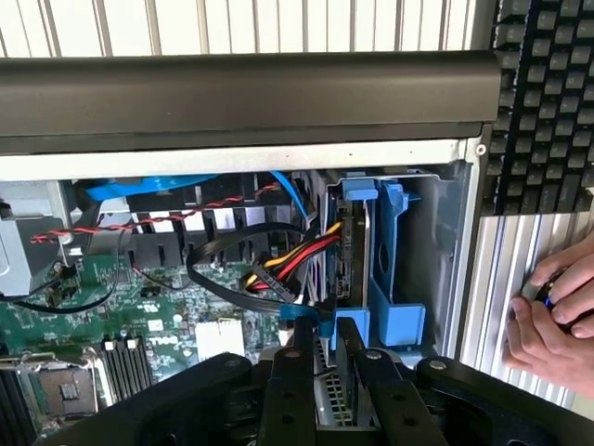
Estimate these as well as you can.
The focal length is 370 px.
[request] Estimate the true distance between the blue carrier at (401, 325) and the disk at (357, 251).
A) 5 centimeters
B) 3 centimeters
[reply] A
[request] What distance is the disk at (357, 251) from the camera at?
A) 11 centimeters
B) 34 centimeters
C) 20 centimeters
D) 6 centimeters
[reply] C
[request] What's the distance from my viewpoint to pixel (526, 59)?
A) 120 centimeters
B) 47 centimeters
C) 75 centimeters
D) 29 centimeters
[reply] D
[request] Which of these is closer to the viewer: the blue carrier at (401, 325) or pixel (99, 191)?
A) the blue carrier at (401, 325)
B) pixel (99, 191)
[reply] B
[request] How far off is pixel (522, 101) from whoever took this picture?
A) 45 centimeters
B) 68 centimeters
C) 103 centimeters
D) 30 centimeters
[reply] D
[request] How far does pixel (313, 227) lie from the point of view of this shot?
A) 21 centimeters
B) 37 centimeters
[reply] A
